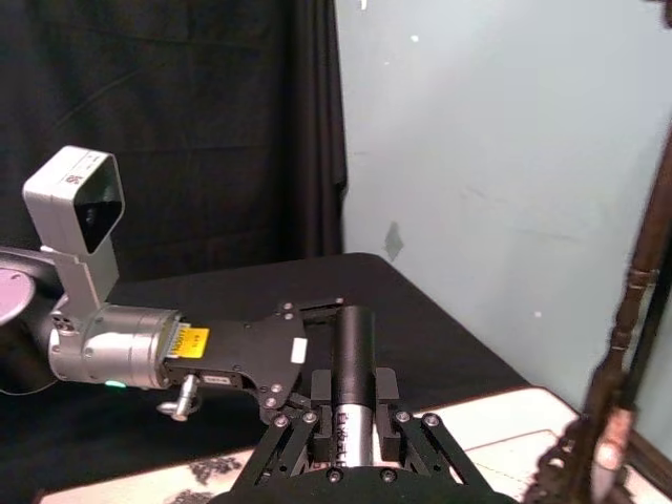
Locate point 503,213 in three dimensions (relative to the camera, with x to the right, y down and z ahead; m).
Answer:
(0.194, -0.044, 0.471)

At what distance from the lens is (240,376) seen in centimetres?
29.4

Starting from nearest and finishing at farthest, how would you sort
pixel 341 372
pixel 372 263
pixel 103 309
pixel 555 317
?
1. pixel 341 372
2. pixel 103 309
3. pixel 555 317
4. pixel 372 263

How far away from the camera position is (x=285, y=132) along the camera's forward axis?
0.936 m

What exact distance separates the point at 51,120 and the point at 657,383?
91.9cm

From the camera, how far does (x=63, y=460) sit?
370mm

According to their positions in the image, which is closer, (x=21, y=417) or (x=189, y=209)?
(x=21, y=417)

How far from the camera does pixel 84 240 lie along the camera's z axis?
232 millimetres

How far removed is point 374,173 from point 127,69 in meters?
0.495

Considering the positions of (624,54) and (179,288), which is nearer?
(624,54)

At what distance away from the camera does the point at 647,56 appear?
1.050ft

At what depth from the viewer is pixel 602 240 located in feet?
1.175

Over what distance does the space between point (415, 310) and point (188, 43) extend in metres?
0.657

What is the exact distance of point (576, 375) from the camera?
1.291ft

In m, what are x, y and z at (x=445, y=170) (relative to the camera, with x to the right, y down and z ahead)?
(0.153, -0.112, 0.566)

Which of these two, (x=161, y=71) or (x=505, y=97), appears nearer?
(x=505, y=97)

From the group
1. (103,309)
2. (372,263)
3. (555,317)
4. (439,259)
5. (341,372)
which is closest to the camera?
(341,372)

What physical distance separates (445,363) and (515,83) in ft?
1.054

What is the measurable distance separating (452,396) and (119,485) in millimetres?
319

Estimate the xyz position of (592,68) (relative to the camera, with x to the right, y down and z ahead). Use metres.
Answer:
(0.228, -0.162, 0.361)

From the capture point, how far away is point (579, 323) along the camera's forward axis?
1.265 ft

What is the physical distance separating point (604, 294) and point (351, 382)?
1.002ft

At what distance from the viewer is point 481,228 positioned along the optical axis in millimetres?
508
